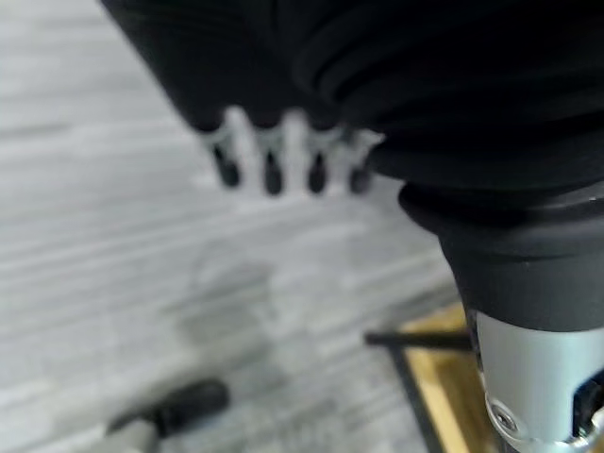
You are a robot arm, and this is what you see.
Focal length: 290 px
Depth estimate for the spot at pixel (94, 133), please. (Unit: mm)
Depth: 611 millimeters.
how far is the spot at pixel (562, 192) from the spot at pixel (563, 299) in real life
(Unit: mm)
They're about 48 millimeters apart.
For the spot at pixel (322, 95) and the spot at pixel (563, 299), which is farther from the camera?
The spot at pixel (563, 299) is deeper.
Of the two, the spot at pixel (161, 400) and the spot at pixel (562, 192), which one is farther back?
I'd go with the spot at pixel (161, 400).
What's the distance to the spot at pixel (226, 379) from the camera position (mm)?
Roughly 535 millimeters from the viewpoint.
